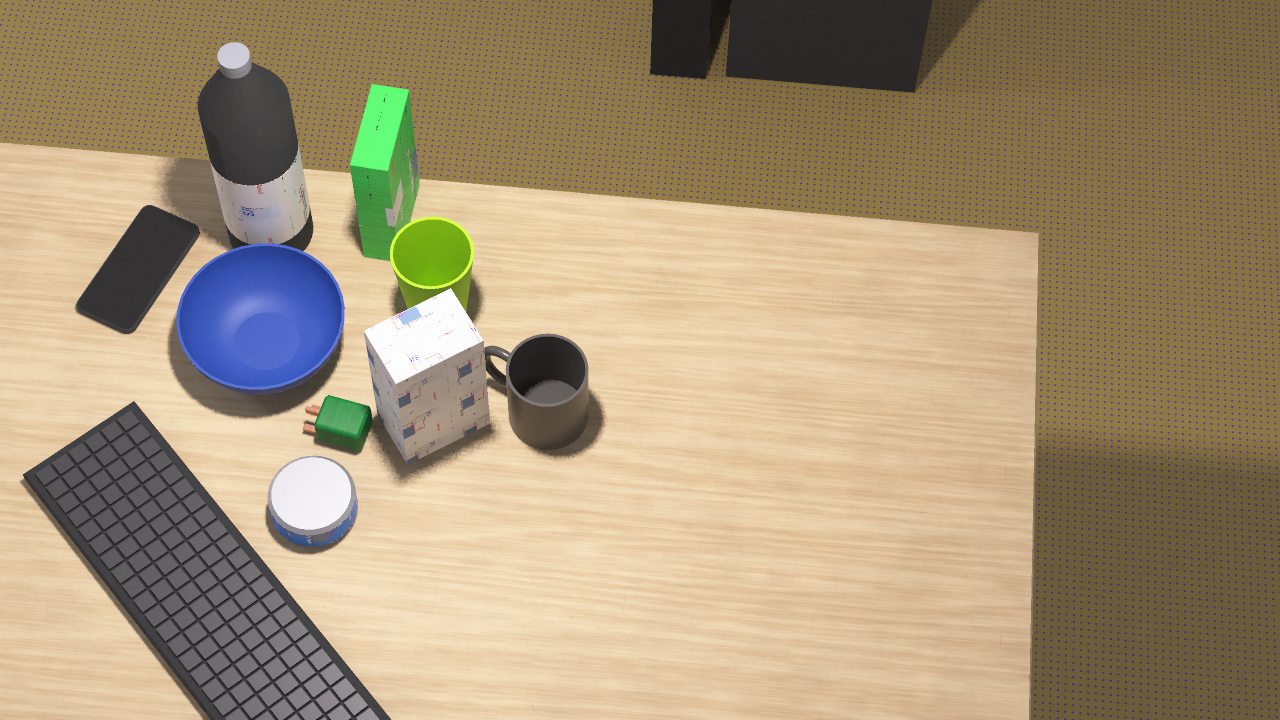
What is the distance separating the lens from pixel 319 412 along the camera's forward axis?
249.1 centimetres

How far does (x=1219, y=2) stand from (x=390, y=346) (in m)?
1.95

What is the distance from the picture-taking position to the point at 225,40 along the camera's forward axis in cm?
380.6

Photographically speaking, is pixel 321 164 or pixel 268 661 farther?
pixel 321 164

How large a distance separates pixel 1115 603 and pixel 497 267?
1.19 m

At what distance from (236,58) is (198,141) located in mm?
1395

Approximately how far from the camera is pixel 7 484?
248.4 cm

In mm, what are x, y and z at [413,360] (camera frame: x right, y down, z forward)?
(-211, 0, 2361)

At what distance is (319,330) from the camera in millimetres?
2559

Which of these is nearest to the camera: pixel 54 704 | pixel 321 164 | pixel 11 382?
pixel 54 704

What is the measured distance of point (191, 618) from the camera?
2402mm

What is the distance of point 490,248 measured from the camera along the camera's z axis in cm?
262.1

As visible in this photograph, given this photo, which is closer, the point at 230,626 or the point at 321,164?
the point at 230,626

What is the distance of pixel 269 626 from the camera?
240.0 centimetres

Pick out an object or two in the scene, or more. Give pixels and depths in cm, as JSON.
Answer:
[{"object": "plug", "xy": [340, 422], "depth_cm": 248.4}, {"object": "mug", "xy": [544, 389], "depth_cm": 254.0}]

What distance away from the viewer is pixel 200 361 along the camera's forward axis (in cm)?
251.9

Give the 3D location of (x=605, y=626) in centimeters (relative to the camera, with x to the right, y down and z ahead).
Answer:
(-3.3, 25.5, 242.4)

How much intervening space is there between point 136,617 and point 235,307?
349 mm
